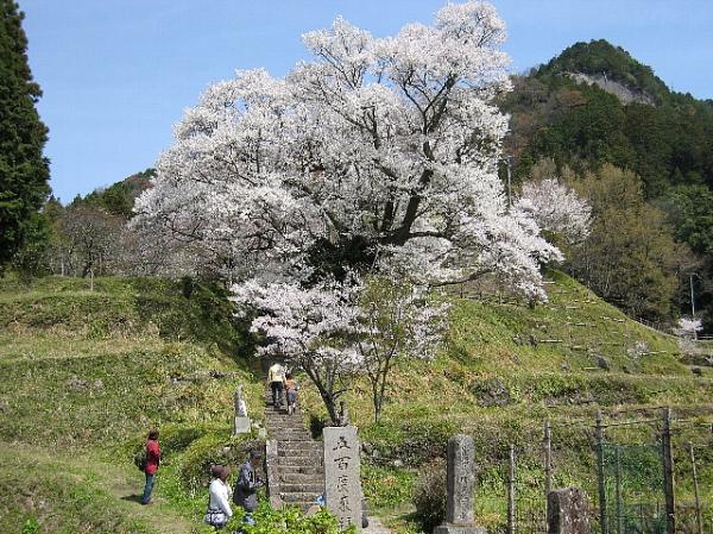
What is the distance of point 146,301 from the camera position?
1084 inches

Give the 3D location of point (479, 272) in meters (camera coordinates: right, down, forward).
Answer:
(4.20, 0.20, 25.56)

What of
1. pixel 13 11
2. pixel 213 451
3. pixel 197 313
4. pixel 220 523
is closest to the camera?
pixel 220 523

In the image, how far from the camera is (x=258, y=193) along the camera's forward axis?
976 inches

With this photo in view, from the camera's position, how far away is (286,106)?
91.9 feet

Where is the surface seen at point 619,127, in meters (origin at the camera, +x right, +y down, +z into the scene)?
(26.94, -14.23, 76.56)

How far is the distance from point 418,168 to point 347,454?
13.8 m

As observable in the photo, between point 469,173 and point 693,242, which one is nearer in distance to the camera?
point 469,173

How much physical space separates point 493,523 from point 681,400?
1828 cm

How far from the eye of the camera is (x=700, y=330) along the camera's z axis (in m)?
55.7

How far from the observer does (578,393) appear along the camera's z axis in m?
28.9

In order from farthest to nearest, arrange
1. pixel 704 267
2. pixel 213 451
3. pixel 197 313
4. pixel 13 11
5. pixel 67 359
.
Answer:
1. pixel 704 267
2. pixel 13 11
3. pixel 197 313
4. pixel 67 359
5. pixel 213 451

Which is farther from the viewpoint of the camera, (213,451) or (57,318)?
(57,318)

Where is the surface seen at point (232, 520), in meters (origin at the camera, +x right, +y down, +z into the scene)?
(-1.12, 2.28, 6.73)

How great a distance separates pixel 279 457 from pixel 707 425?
35.2 feet

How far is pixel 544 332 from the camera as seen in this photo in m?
36.3

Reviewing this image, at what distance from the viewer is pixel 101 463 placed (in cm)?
1908

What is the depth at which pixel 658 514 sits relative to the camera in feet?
42.0

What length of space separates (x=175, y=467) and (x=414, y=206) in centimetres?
1220

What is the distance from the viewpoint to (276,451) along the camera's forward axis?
1628 centimetres

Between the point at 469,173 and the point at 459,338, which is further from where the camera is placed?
the point at 459,338

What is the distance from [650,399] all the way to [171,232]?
1987 cm

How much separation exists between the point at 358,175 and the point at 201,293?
8162 mm
